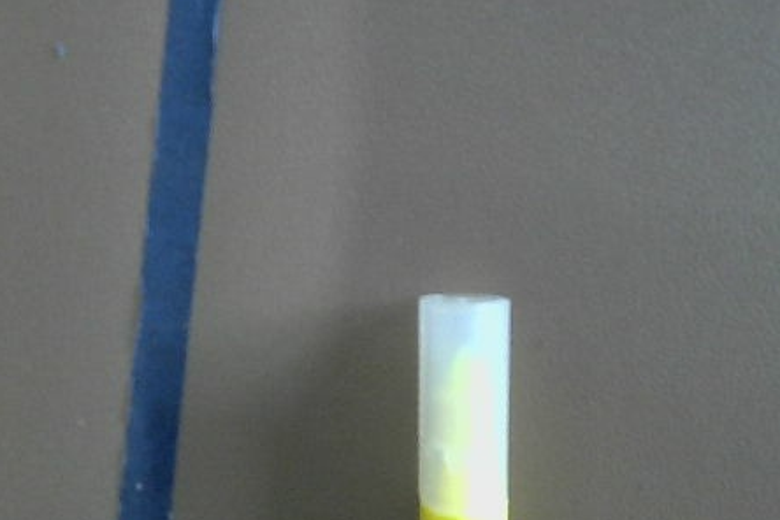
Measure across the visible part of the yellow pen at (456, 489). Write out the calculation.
Real size ≈ 1.5 cm
Edges: (418, 489), (506, 489)
Size in pixels = 506 - 418 = 88 px
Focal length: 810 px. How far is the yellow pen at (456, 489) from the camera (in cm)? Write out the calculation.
Depth = focal length × real size / size in pixels = 810 × 1.5 / 88 = 13.8 cm
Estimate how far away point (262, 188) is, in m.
0.147
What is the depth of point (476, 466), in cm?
13.2
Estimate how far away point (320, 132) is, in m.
0.146
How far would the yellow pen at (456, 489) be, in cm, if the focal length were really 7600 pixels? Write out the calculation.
Depth = focal length × real size / size in pixels = 7600 × 1.5 / 88 = 129.5 cm
